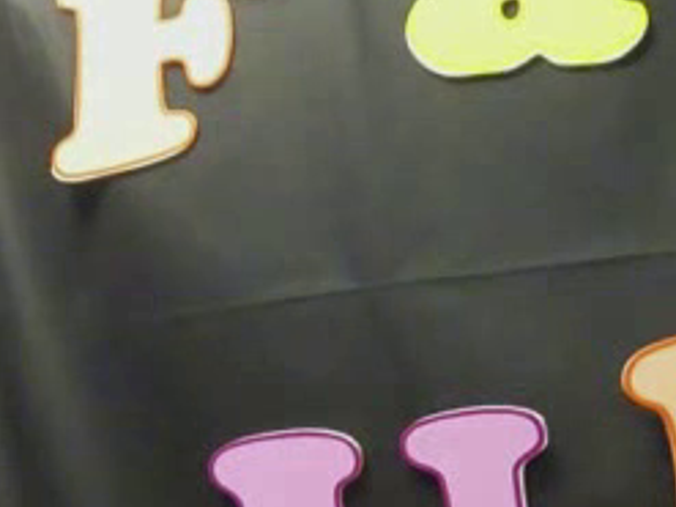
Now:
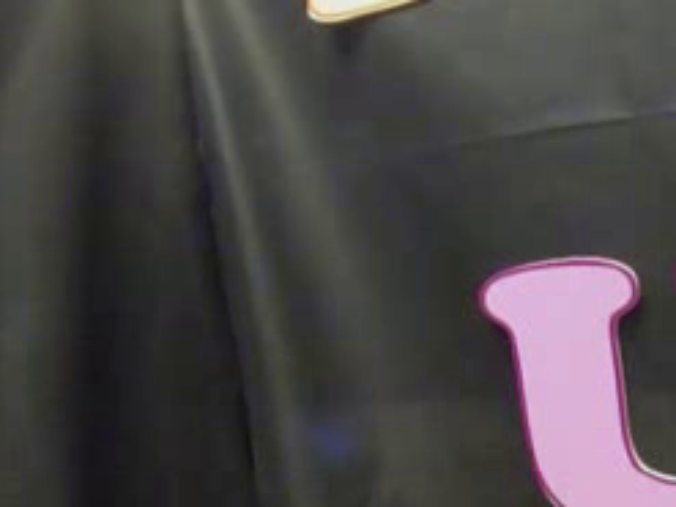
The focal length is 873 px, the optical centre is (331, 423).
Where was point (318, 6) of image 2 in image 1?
[62, 165]
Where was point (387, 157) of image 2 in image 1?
[119, 325]
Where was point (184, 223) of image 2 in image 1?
out of view
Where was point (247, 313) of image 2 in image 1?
out of view
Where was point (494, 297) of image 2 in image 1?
[221, 468]
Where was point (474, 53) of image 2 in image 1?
[210, 219]
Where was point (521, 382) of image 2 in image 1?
out of view
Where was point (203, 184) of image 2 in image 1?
out of view
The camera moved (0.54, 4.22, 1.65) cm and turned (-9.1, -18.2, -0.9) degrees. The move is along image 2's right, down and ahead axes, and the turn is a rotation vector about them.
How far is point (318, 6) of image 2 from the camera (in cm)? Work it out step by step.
In image 1: (62, 165)
Lens distortion: too large to triangulate
Depth ≈ 82.3 cm
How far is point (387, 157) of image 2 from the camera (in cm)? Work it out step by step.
In image 1: (119, 325)
Lens distortion: too large to triangulate
Depth ≈ 80.8 cm
